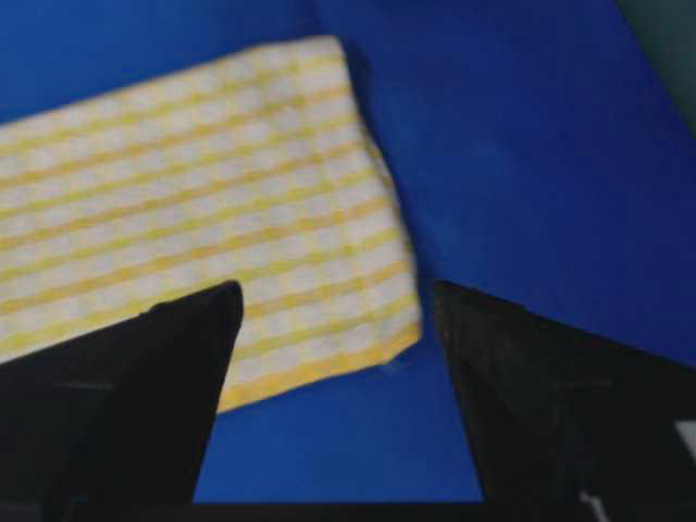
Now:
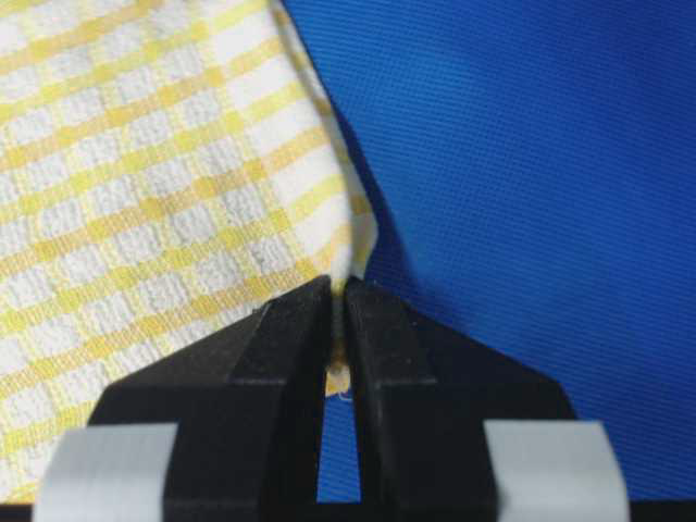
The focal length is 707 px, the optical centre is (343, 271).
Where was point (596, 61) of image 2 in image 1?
[593, 163]
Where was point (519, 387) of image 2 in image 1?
on the gripper
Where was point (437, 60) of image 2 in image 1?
[490, 153]
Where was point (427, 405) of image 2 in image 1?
on the gripper
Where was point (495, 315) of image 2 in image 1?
hidden
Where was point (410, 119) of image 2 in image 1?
[471, 187]
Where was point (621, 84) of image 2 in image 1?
[609, 178]
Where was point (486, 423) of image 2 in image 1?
on the gripper
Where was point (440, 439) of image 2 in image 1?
on the gripper
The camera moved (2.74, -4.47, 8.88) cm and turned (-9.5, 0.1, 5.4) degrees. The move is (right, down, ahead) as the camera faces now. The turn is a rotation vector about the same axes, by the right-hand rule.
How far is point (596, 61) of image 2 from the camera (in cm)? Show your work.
In image 1: (593, 163)
Lens distortion: small
Without the rotation = (593, 163) rotated by (9.5, -0.1, -5.4) degrees = (585, 15)
Parallax in y = 15 - 61 = -46 px
Pixels from centre = 15 - 271 = -256 px
Depth = (focal length * move down - pixels from centre * move ahead) / parallax = (707 * (-4.47) - (-256) * 8.88) / (-46) = (-3160.29 - (-2273.28)) / (-46) = -887.01 / (-46) = 19.3 cm
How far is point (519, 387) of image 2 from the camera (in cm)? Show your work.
In image 1: it moves with the camera, so can't triangulate
Depth by eye ~ 8.6 cm
